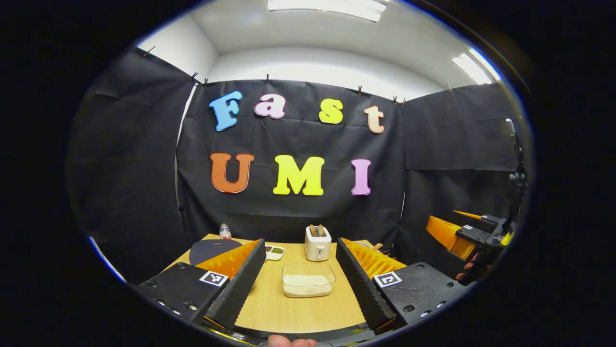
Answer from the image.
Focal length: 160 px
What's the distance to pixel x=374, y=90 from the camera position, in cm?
about 121.8 cm
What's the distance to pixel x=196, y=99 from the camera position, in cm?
about 89.4 cm
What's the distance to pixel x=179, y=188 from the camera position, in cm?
about 84.5 cm
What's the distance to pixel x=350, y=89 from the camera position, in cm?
about 115.9 cm
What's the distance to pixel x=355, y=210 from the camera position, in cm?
about 110.3 cm
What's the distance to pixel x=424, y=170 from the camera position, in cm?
about 101.1 cm
